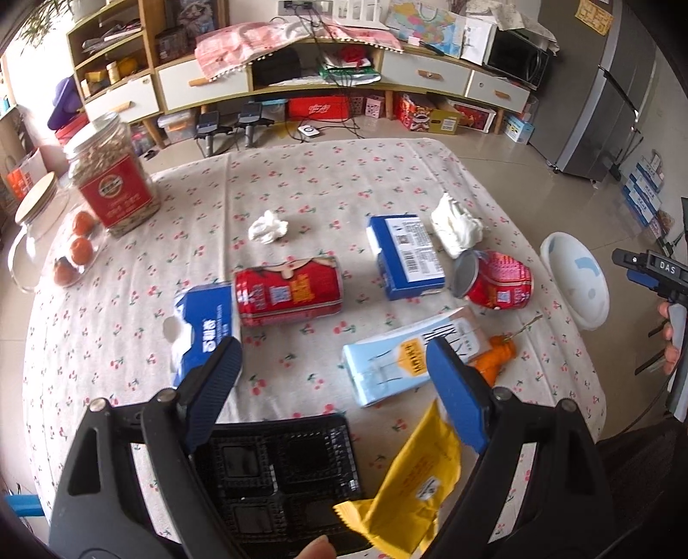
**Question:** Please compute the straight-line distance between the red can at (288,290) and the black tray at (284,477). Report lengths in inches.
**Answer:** 5.9 inches

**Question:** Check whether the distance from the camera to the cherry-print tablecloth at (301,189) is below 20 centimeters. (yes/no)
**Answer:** no

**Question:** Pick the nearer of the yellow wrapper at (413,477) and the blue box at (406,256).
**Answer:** the yellow wrapper

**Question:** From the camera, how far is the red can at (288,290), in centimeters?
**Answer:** 19.9 centimeters

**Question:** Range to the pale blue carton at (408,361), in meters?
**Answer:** 0.181 meters

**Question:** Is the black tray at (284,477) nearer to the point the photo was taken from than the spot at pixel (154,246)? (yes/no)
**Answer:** yes

